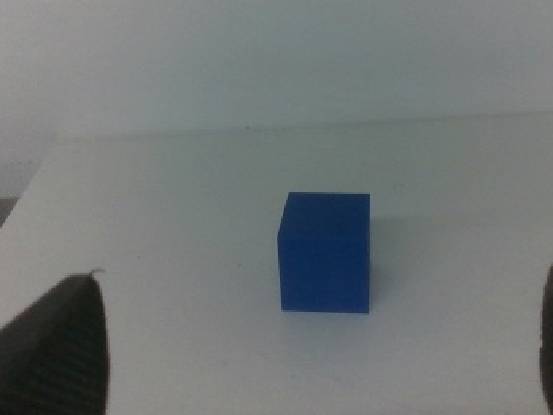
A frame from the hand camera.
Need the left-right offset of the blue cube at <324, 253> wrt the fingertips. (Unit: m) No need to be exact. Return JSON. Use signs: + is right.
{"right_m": 0.01}
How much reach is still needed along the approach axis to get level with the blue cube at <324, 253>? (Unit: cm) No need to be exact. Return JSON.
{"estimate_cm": 25}
